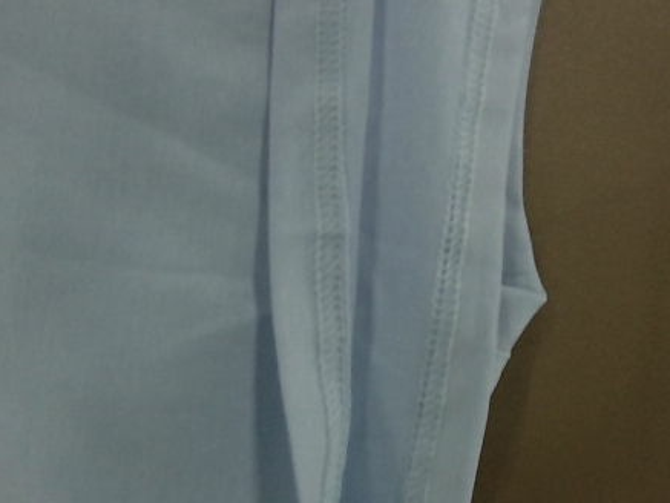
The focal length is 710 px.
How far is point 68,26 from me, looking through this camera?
0.195 m or so.
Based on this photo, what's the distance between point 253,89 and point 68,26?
Just about 0.053 m.
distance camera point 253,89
About 0.194 m.
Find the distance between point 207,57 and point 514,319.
I get 0.110 m.
